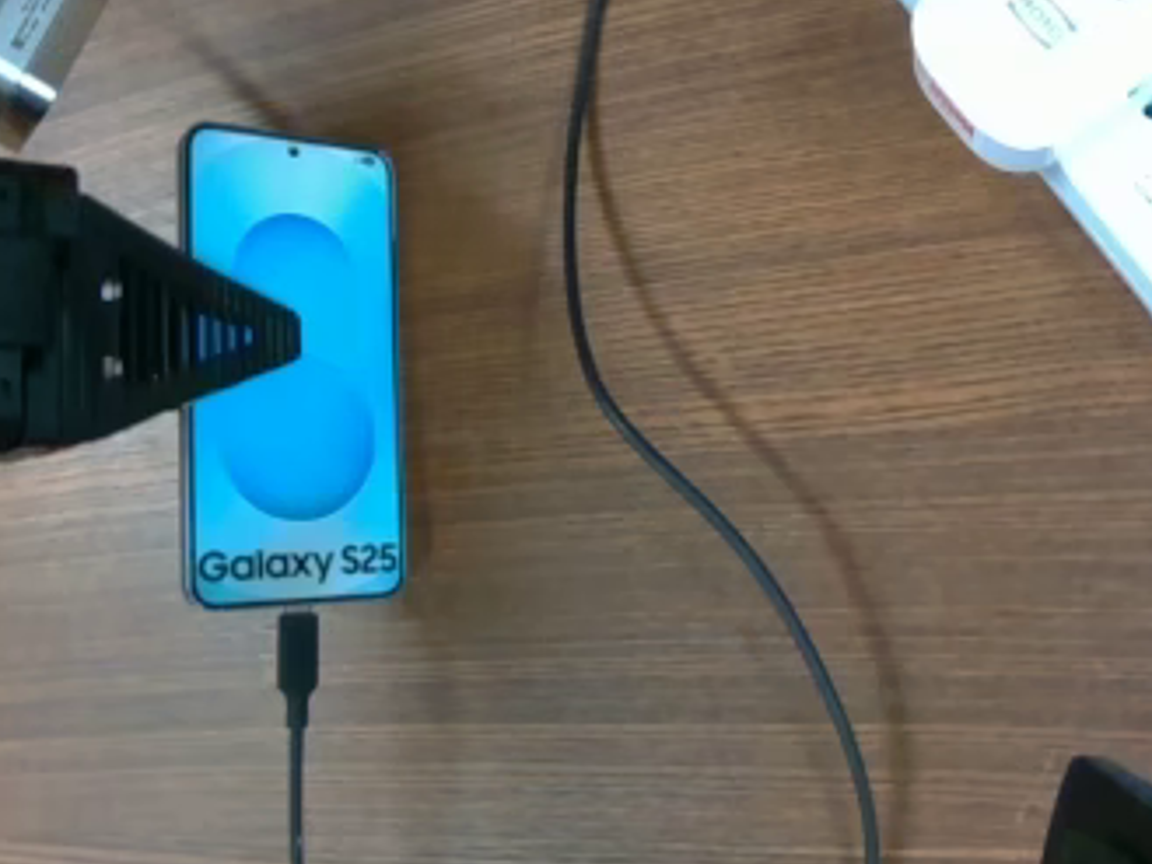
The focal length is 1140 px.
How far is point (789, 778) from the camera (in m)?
0.330
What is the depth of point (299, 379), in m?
0.362
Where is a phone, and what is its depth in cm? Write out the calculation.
Pixel: (288, 201)
Edges: (294, 141), (294, 599)
Size in pixels = 599 - 141 = 458 px
True size ≈ 14.7 cm
Distance = focal length × true size / size in pixels = 1140 × 14.7 / 458 = 36.6 cm
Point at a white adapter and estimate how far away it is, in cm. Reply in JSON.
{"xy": [1129, 78], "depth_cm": 26.0}
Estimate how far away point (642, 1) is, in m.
0.356
